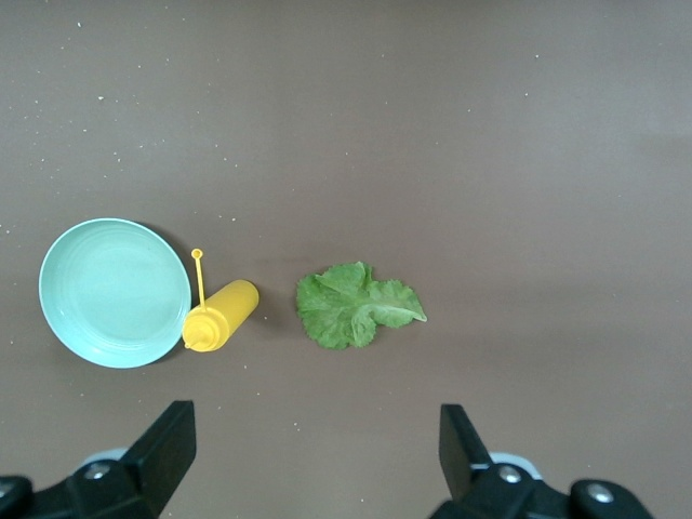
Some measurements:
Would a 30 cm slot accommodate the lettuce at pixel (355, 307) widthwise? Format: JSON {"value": true}
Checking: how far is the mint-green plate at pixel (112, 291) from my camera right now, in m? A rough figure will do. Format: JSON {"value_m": 0.55}
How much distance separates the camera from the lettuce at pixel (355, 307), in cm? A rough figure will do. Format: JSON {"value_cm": 55}
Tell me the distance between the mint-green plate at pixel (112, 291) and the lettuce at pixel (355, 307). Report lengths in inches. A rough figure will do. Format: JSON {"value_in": 13}
